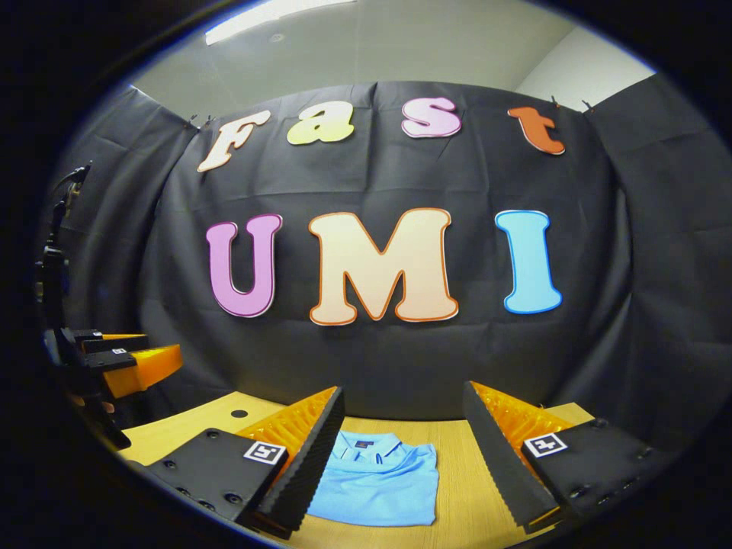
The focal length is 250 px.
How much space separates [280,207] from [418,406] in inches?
27.68

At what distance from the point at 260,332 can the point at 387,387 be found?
0.378 meters

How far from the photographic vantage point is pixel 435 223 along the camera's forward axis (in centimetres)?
58.3

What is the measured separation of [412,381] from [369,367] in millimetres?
117

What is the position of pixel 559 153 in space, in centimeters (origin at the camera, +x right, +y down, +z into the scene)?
(66.2, -50.9, 55.7)

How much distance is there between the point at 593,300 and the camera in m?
0.462

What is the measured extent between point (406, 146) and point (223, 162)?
649mm

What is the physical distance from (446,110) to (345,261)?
0.740 meters

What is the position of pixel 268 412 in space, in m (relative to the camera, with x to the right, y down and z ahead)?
(-0.306, 0.447, 0.563)

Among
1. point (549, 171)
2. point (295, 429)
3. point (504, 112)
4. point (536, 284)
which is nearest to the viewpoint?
point (295, 429)

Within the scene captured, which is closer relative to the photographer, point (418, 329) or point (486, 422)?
point (486, 422)

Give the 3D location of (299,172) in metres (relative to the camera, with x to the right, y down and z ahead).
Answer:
(-0.205, -0.335, 0.641)

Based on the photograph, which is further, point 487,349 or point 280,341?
point 280,341

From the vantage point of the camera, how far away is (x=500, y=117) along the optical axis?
61.4 cm

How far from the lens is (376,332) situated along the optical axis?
570 millimetres

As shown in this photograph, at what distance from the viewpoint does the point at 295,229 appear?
605 mm

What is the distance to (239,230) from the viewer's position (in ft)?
1.948

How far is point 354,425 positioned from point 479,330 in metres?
0.440

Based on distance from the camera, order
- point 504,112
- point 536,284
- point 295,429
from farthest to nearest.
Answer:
point 504,112
point 536,284
point 295,429

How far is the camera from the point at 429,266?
0.564 meters

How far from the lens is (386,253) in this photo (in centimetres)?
58.3

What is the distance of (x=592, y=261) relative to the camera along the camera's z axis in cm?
47.2

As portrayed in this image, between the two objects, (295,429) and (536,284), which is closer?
(295,429)
